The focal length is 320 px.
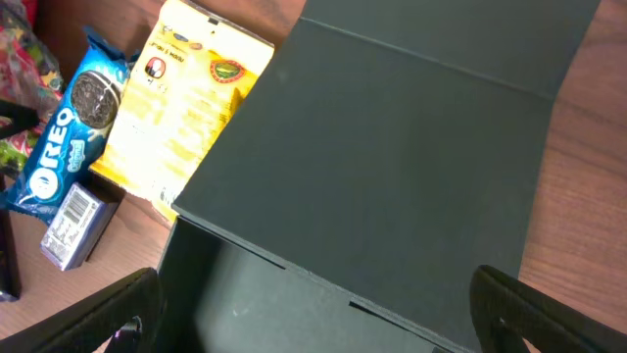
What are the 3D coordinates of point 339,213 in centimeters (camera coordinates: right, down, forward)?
(1.7, 2.3, 18.9)

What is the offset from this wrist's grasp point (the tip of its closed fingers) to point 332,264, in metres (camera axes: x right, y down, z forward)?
(0.012, 0.014, 0.081)

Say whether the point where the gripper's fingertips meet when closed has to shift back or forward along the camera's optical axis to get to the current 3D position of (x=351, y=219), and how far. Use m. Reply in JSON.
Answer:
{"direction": "forward", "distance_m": 0.092}

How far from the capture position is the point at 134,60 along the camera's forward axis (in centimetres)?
27.9

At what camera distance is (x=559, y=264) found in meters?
0.223

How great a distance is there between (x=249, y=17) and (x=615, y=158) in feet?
0.968

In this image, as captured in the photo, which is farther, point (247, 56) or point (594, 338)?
point (247, 56)

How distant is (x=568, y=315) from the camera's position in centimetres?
6.1

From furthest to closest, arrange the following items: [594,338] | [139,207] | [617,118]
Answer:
[139,207]
[617,118]
[594,338]

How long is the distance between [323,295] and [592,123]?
0.232 metres

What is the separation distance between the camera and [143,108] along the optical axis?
262 mm

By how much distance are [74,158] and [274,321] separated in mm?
230

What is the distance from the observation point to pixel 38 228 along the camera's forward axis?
1.058 feet

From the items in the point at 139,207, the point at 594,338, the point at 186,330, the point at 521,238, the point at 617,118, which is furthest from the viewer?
the point at 139,207

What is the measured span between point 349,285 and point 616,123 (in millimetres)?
216

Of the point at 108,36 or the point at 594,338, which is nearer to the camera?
the point at 594,338

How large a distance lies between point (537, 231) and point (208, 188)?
23.0 centimetres

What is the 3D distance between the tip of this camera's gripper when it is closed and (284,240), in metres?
0.088

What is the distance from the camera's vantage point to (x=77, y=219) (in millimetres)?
287

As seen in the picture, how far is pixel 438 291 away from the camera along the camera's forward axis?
169mm

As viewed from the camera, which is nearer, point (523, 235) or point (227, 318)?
point (523, 235)

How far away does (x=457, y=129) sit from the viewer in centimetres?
21.2

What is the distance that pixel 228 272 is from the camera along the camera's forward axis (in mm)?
274

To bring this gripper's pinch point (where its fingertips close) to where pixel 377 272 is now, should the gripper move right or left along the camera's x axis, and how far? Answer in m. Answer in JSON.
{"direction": "right", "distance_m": 0.037}

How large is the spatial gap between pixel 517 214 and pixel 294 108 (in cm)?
15.6

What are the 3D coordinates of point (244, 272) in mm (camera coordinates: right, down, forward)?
(-57, 83, 273)

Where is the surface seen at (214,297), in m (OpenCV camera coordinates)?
(-0.085, 0.107, 0.277)
